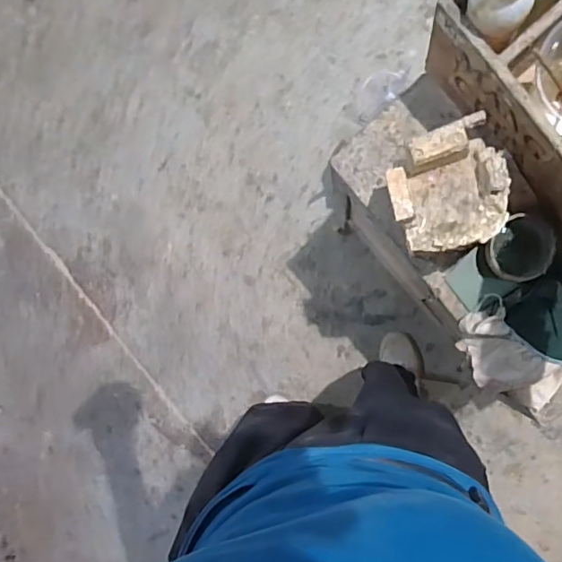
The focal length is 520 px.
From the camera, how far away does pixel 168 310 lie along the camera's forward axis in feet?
4.704

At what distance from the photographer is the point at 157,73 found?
4.807 feet

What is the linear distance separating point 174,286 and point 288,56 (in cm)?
62.8

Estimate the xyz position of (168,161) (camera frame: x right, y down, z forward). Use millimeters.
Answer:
(-265, -282, 1456)

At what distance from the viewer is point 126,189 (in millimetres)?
1475

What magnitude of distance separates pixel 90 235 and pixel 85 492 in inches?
29.69

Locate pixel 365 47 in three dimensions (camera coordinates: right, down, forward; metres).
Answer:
(0.215, -0.536, 1.317)

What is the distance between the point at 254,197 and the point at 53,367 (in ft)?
2.407

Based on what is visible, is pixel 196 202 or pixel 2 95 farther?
pixel 2 95

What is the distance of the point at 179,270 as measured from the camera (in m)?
1.430

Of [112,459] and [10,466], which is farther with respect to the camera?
[10,466]

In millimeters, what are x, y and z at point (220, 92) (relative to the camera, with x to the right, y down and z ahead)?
(-127, -443, 1416)

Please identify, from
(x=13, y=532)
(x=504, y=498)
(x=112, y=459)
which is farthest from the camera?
(x=13, y=532)

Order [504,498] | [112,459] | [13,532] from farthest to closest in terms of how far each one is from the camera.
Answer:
1. [13,532]
2. [112,459]
3. [504,498]

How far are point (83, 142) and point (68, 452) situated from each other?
33.72 inches

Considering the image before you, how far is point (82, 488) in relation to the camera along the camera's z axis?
1588 millimetres

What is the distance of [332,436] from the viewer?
0.474 meters

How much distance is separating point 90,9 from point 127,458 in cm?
115.4

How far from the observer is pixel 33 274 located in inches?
60.99

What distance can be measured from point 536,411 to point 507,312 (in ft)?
0.533

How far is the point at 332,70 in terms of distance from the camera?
1.336 metres

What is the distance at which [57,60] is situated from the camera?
1522mm

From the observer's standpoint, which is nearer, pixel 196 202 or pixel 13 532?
pixel 196 202
